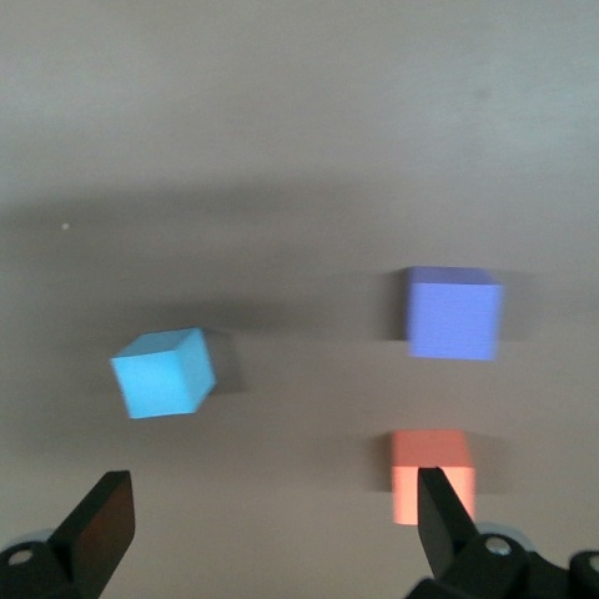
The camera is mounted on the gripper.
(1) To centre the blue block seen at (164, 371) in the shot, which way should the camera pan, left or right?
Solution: Left
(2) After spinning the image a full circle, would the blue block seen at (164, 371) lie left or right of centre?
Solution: Left
